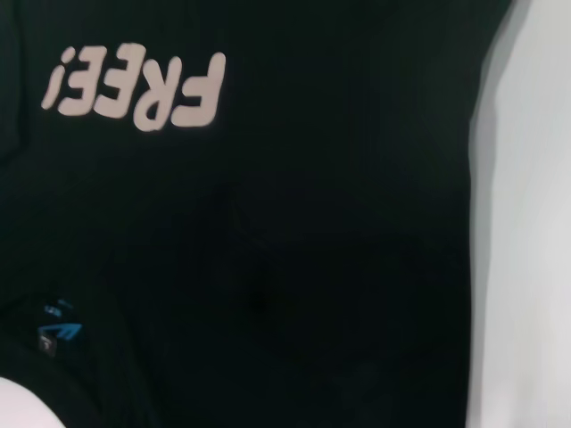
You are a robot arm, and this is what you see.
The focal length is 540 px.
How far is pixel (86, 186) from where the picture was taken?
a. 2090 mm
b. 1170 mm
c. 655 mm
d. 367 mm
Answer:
d.
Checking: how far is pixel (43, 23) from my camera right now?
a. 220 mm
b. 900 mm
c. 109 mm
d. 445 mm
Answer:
d.
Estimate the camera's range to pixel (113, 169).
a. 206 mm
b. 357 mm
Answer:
b.
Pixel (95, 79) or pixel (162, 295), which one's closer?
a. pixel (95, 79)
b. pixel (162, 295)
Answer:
b.
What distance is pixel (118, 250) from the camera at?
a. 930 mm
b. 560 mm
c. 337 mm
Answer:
c.
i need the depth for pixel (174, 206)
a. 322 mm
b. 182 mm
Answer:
a.
